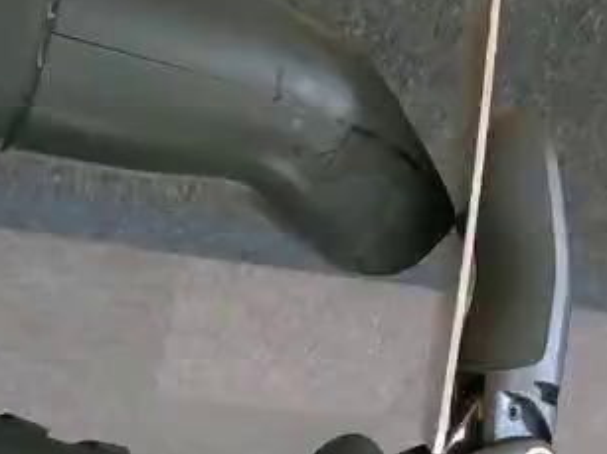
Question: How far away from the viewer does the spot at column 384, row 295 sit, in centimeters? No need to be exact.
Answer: About 158 cm.

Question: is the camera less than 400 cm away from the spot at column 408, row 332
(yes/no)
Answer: Yes.

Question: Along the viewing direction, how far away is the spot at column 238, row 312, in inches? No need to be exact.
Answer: About 63 in.

